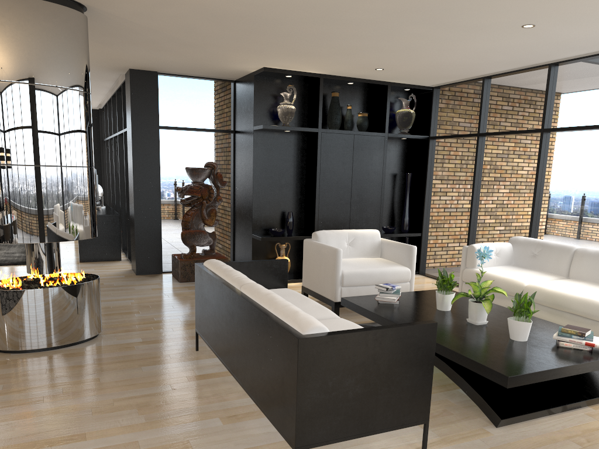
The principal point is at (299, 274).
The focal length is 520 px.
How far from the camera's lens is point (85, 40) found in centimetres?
412

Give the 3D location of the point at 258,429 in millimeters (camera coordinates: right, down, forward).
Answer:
(-244, 923, 3051)

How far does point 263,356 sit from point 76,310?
2235mm

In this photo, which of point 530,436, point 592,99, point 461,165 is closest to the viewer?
point 530,436

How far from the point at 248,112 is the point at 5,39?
3.55m

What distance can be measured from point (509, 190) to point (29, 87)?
5200 millimetres

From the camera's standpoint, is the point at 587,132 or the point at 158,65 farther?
the point at 158,65

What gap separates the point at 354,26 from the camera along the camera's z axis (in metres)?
4.44

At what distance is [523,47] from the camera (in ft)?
16.3

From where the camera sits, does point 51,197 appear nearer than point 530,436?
No

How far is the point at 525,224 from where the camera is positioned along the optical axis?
611 centimetres

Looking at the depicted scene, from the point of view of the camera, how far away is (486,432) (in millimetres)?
3101

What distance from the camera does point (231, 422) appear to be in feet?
10.3

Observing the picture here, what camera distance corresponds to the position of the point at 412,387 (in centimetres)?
274

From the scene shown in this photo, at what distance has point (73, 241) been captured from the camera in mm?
10139

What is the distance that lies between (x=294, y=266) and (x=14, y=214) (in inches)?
160

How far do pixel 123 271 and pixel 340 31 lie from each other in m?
4.59

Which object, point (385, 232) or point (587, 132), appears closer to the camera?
point (587, 132)

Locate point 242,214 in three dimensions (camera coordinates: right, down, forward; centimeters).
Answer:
(-81, -84, 736)

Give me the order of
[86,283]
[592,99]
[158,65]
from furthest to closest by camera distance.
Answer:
[158,65]
[592,99]
[86,283]

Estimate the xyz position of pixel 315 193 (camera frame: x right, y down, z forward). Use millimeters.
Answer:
(216, -1086, 6939)

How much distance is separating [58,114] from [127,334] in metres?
1.94

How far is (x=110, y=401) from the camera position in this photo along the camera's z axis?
336 cm
